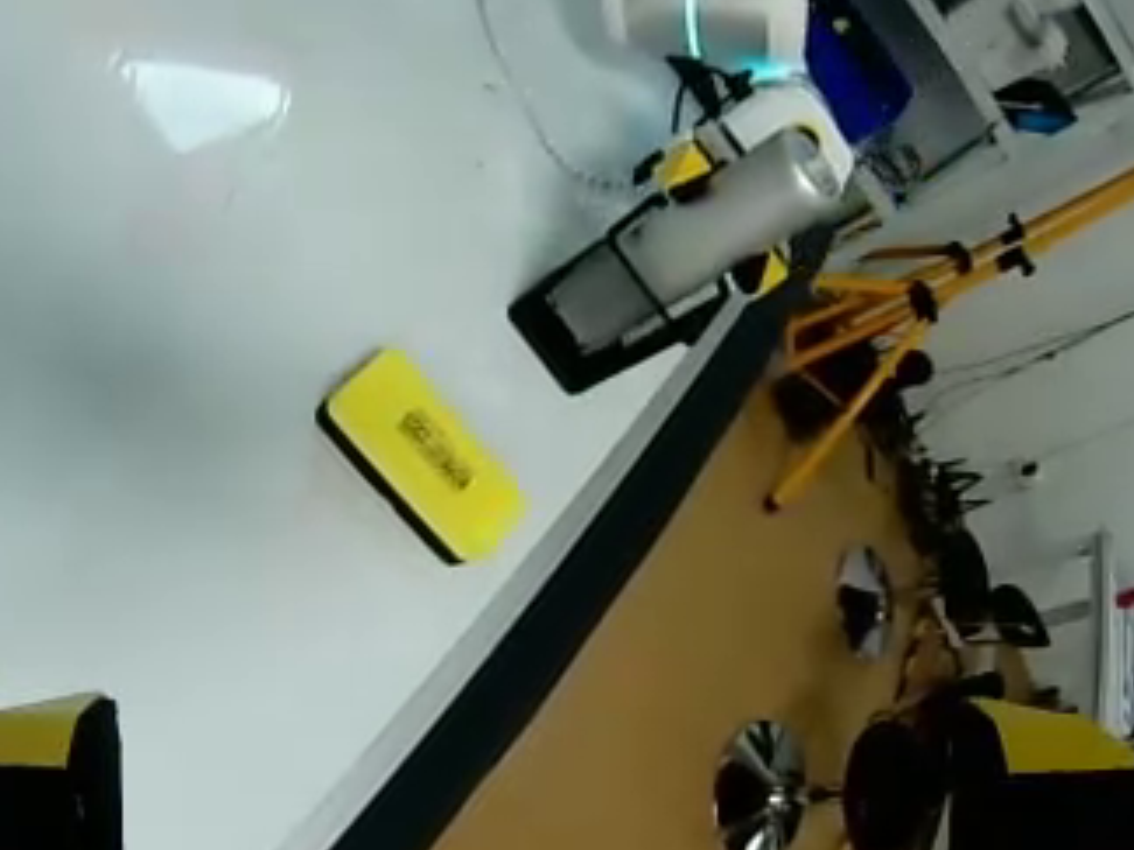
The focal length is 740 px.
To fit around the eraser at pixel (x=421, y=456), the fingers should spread 54 mm.
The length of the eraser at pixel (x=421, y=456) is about 115 mm.
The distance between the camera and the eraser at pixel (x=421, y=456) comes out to 357 mm.
